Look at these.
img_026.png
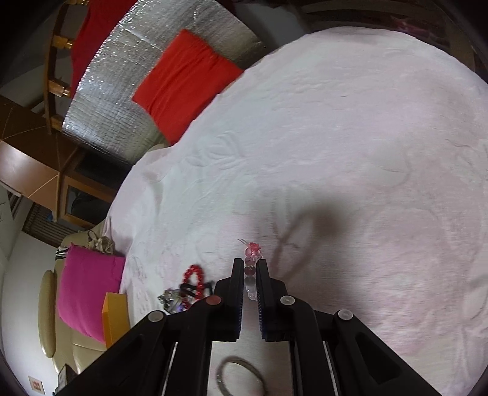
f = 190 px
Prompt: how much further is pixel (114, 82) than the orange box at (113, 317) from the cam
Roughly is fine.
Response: 19 cm

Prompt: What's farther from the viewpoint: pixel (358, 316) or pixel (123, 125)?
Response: pixel (123, 125)

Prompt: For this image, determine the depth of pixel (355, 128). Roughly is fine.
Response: 15 cm

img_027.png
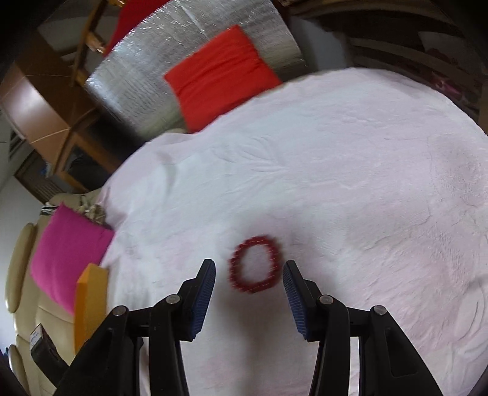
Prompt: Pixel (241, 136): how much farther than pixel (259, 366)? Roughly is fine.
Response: 23 cm

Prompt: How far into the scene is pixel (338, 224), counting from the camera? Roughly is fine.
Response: 17 cm

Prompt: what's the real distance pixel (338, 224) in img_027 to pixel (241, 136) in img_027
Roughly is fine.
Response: 28 cm

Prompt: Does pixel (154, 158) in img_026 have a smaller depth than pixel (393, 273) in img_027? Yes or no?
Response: no

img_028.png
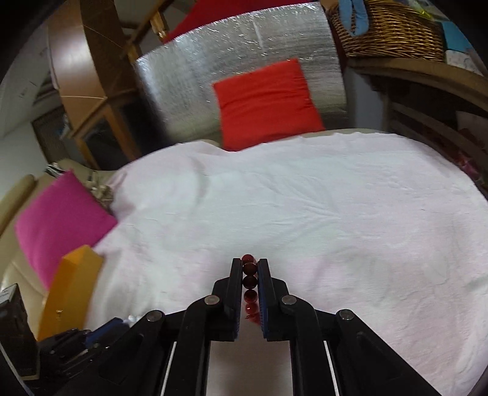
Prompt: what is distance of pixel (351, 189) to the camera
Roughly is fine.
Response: 28 cm

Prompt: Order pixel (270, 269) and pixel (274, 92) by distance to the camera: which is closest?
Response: pixel (270, 269)

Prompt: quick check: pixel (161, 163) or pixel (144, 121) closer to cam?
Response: pixel (161, 163)

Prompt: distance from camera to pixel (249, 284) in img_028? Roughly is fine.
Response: 12 cm

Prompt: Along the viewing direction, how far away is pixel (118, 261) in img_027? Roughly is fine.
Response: 38 cm

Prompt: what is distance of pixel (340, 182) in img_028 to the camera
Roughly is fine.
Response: 30 cm

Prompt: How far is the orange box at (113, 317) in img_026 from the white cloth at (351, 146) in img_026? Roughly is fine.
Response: 59 cm

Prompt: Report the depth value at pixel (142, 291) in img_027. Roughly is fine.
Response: 28 cm

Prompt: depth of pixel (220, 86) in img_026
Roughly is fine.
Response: 54 cm

